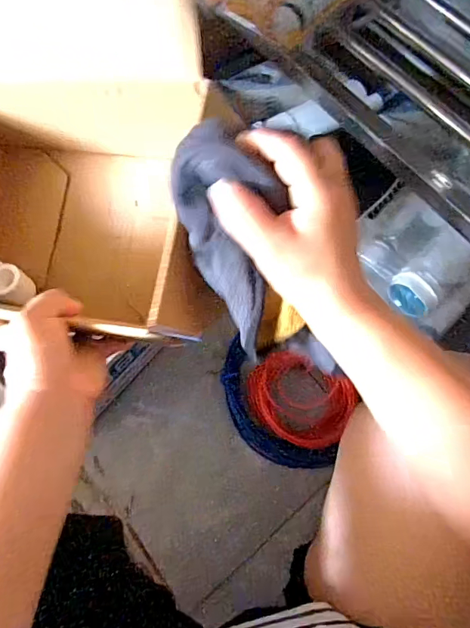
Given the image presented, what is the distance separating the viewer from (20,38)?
0.460m

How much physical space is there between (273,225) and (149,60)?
16.47 inches

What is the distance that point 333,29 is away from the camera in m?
0.544

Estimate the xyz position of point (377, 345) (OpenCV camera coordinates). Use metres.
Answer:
(0.087, 0.019, 0.264)

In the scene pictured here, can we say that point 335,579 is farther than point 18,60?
No

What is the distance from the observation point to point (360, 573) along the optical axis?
35.8 cm

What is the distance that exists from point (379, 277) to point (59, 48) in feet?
1.764

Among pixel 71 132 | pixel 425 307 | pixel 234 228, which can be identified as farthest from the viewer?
pixel 425 307

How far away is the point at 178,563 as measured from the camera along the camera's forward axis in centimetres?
69.1

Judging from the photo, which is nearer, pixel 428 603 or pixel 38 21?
pixel 428 603

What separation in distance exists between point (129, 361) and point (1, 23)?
1.644 ft

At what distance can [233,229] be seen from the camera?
0.840 ft

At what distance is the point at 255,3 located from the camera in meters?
0.505

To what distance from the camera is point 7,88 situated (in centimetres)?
46.8

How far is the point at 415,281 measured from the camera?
0.645 metres

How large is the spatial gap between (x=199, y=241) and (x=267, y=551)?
58.0 centimetres

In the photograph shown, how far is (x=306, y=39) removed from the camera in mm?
505

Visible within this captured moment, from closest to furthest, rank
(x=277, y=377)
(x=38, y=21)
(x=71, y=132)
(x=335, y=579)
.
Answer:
(x=335, y=579)
(x=38, y=21)
(x=71, y=132)
(x=277, y=377)

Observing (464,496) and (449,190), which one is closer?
(464,496)

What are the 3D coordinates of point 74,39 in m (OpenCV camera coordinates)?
(-0.192, -0.329, 0.490)

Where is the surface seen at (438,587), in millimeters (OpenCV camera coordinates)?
(150, 201, 326)

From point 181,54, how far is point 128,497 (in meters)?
0.670

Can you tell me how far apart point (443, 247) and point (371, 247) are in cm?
10.6
